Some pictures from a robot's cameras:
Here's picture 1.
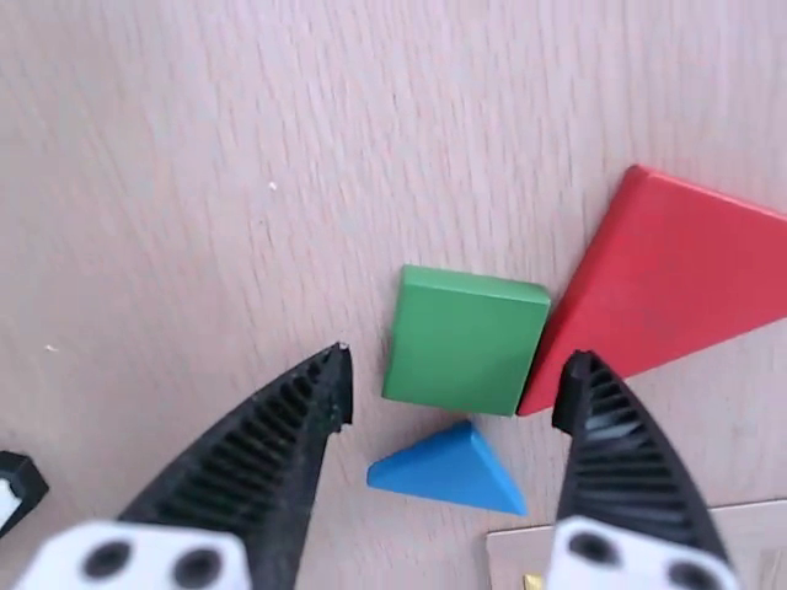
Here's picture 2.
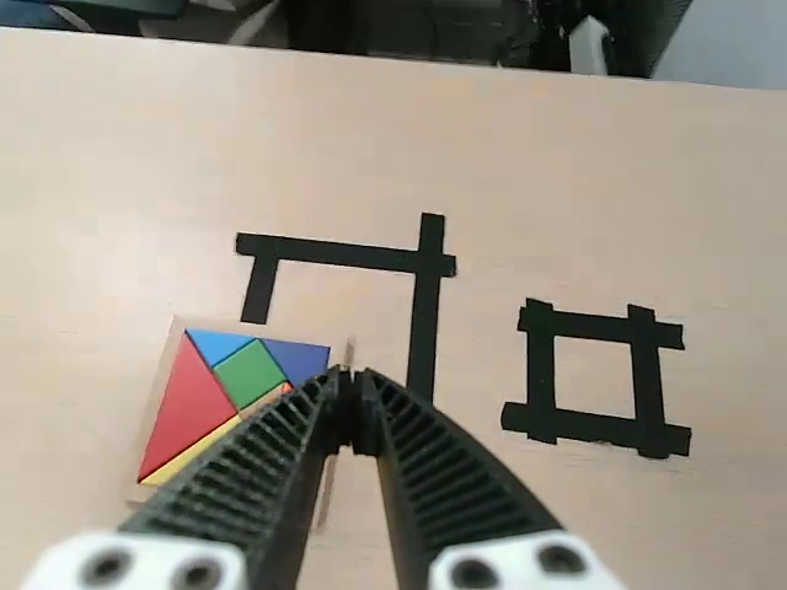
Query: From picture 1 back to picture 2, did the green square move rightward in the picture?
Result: no
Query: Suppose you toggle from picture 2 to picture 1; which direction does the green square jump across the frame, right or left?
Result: right
